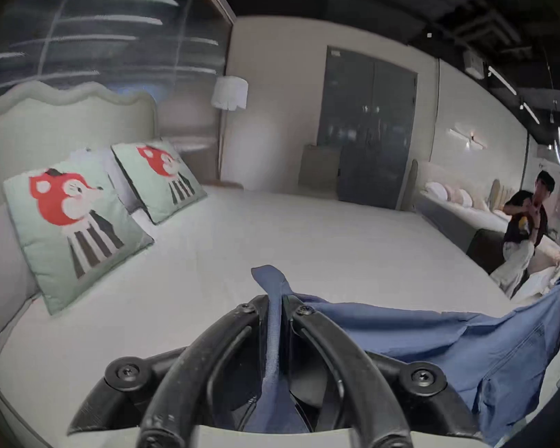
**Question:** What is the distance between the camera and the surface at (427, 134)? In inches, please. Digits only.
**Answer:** 88.8

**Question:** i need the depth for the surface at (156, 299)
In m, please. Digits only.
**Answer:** 0.376

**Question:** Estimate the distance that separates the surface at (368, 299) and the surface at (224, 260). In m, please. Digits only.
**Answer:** 0.416

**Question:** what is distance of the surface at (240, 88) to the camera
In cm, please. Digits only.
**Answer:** 163.0

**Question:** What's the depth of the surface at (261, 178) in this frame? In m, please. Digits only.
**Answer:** 2.717

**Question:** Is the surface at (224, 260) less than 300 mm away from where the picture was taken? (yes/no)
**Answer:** no

